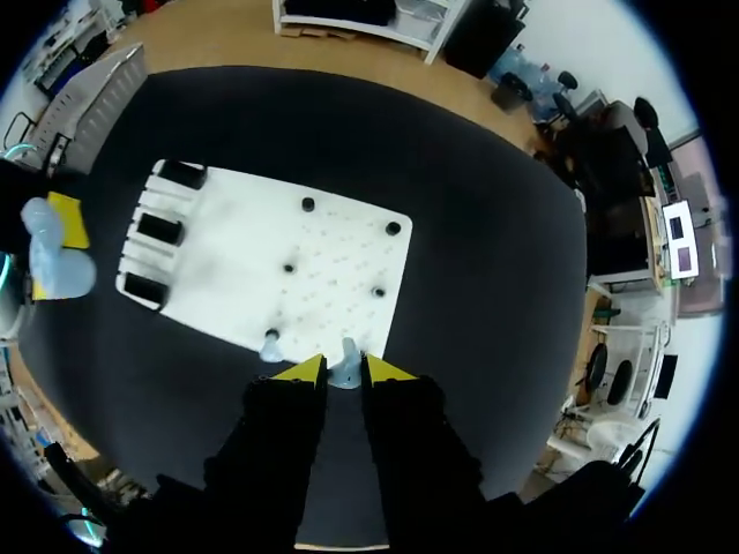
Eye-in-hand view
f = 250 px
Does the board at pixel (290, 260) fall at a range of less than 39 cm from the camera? yes
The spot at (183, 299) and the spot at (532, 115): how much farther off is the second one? 109.7 cm
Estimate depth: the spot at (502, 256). 25.4 cm
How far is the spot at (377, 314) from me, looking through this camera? 22.0 cm
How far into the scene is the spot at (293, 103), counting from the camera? 23.3 cm
